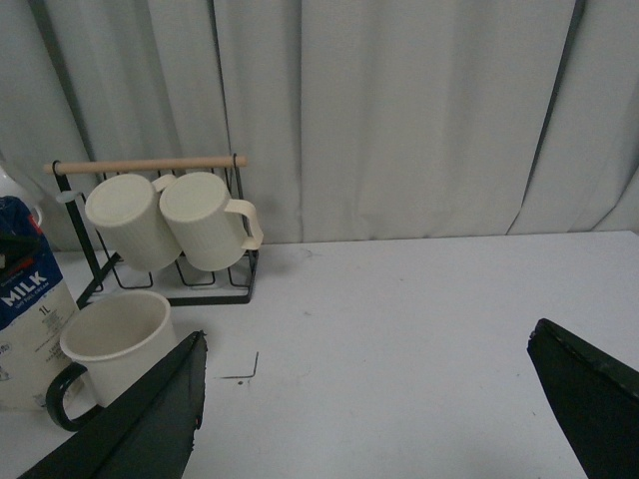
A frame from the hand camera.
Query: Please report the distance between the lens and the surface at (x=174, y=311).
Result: 51.7 centimetres.
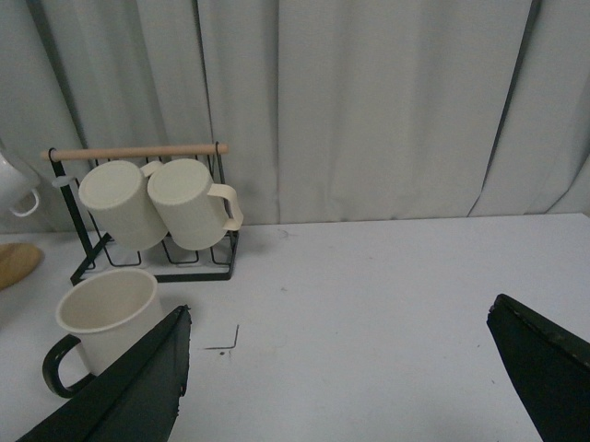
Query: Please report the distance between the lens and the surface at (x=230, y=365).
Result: 40.2 centimetres.
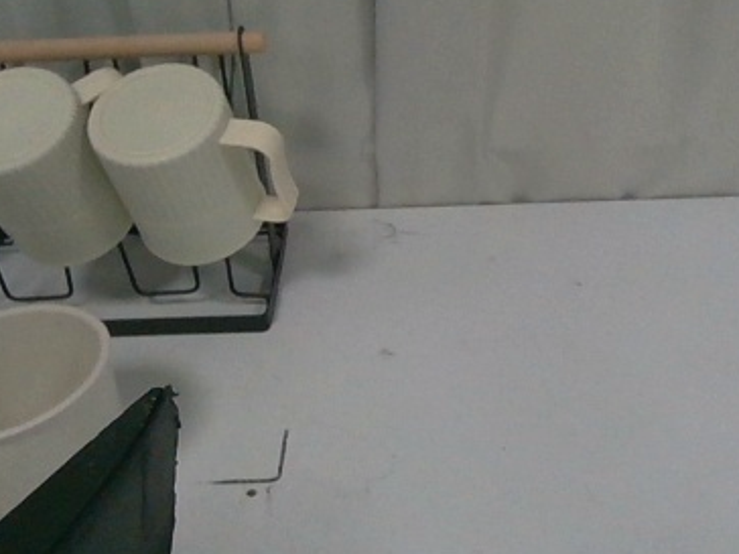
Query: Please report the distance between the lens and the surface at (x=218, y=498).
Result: 42.7 centimetres.
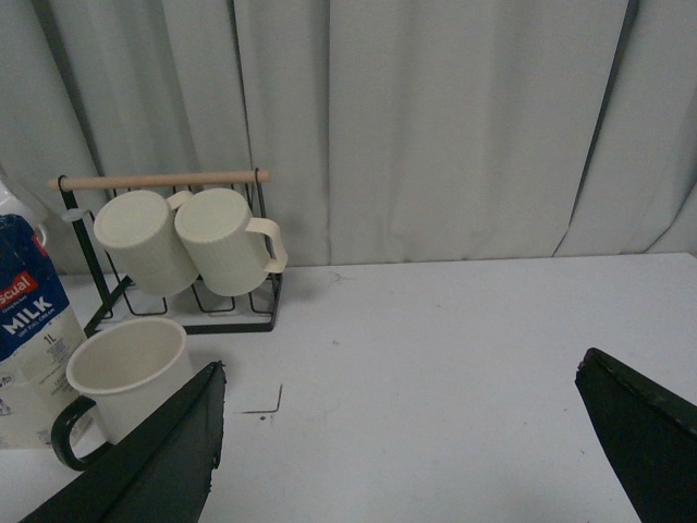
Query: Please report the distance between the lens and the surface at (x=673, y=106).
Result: 50.8 centimetres.
